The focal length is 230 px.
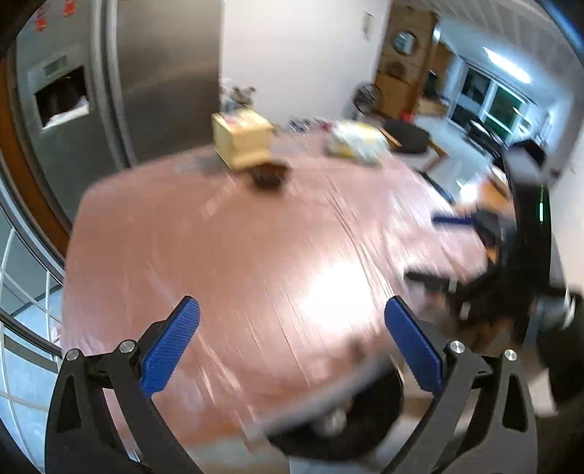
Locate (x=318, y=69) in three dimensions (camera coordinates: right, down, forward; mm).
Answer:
(249, -1540, 1656)

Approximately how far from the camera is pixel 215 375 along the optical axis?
172 mm

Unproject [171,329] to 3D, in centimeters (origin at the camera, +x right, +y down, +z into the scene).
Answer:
(-4.9, 3.7, 7.7)

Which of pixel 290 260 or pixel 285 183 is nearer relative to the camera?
pixel 290 260

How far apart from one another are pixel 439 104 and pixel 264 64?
5130 millimetres

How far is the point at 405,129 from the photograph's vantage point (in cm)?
117.2

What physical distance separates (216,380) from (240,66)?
180.9 cm

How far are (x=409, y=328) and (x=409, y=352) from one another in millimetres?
10

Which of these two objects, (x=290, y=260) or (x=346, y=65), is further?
(x=346, y=65)

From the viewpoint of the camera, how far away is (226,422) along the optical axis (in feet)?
0.473

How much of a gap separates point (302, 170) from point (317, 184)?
0.043 meters

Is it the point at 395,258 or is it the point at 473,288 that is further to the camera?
the point at 395,258

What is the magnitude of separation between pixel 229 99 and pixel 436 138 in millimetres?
3875

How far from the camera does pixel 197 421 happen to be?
13.9cm

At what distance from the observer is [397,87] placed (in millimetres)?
2820

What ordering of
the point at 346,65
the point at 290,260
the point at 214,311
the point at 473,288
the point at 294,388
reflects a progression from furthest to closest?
the point at 346,65, the point at 290,260, the point at 214,311, the point at 294,388, the point at 473,288

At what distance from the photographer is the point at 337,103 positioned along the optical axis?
208.6 centimetres

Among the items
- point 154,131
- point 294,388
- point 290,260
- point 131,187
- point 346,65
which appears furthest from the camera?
point 346,65

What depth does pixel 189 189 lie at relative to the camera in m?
0.328

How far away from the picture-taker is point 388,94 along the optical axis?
3.019 meters

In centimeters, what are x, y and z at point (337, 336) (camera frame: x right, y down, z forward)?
(4.7, 10.2, 21.4)

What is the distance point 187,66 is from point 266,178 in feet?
2.400

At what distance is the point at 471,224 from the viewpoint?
0.640 ft
